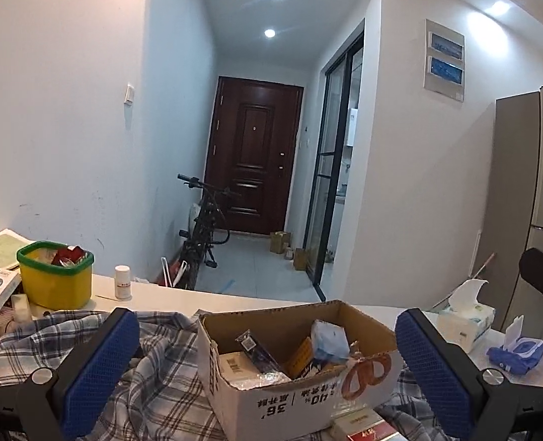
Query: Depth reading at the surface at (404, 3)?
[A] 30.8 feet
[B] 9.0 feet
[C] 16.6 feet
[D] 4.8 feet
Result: [D] 4.8 feet
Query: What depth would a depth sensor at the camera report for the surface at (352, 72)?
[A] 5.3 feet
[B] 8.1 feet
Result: [B] 8.1 feet
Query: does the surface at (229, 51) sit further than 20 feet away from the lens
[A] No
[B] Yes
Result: [A] No
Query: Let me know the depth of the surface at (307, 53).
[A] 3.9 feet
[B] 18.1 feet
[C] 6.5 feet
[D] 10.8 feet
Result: [D] 10.8 feet
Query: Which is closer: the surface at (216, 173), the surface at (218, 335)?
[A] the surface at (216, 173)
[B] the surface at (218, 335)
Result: [B] the surface at (218, 335)
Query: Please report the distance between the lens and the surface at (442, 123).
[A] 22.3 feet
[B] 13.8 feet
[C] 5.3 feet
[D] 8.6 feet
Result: [C] 5.3 feet
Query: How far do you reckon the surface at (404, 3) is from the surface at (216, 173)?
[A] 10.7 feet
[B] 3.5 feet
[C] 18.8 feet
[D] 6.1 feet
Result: [A] 10.7 feet
